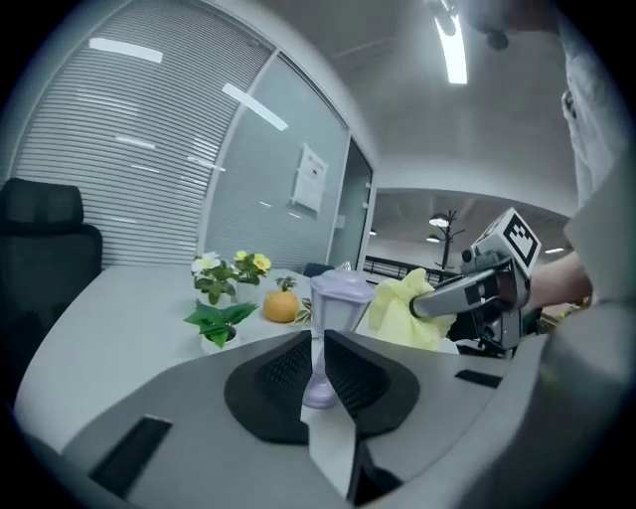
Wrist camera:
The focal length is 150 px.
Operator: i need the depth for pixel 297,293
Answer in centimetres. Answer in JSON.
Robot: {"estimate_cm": 60.8}
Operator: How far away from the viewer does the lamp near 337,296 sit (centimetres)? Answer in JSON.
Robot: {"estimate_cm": 14.6}
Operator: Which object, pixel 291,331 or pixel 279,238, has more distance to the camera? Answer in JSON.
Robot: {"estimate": "pixel 279,238"}
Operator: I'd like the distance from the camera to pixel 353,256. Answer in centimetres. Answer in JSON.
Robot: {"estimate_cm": 230.2}
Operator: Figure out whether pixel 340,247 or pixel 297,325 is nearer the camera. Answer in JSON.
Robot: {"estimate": "pixel 297,325"}
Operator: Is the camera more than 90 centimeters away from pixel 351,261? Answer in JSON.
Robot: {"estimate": true}
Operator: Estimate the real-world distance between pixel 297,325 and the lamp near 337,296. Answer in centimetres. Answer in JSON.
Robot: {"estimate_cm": 26.4}
